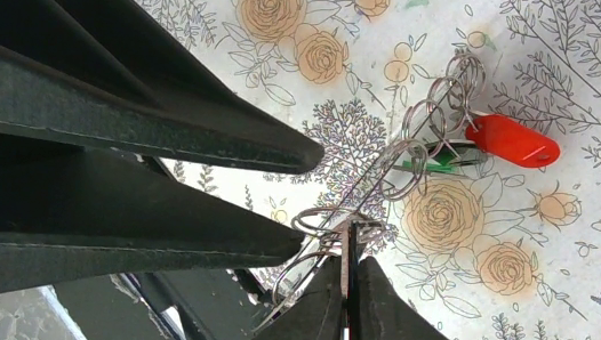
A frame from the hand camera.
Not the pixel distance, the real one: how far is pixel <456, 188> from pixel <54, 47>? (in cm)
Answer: 18.8 centimeters
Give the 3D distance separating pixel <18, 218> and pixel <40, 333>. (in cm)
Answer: 29.6 centimeters
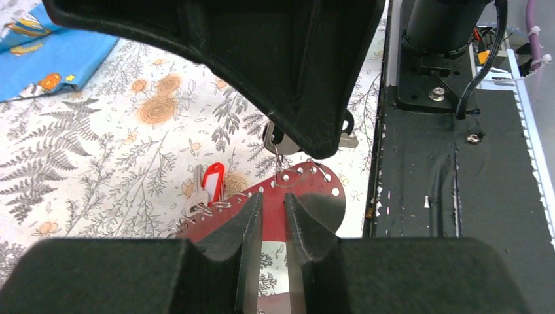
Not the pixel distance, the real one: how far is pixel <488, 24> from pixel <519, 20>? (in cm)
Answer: 3.0 centimeters
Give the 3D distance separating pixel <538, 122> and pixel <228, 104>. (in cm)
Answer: 29.5 centimeters
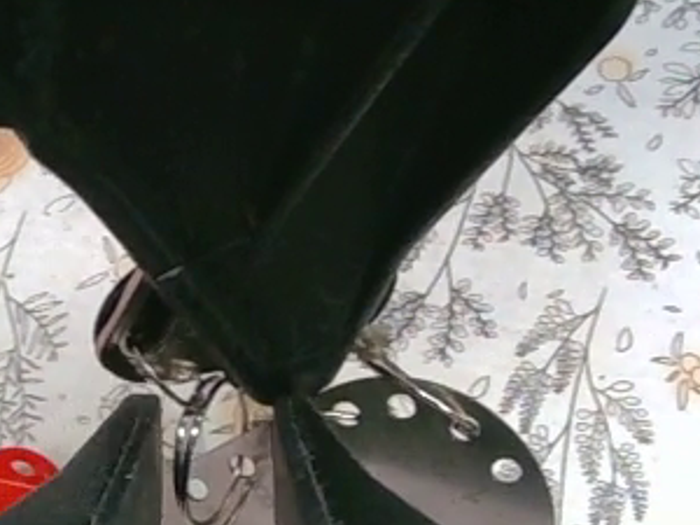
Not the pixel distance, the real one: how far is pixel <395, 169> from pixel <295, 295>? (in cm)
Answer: 2.1 centimeters
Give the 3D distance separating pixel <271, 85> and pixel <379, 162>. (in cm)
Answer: 2.2 centimeters
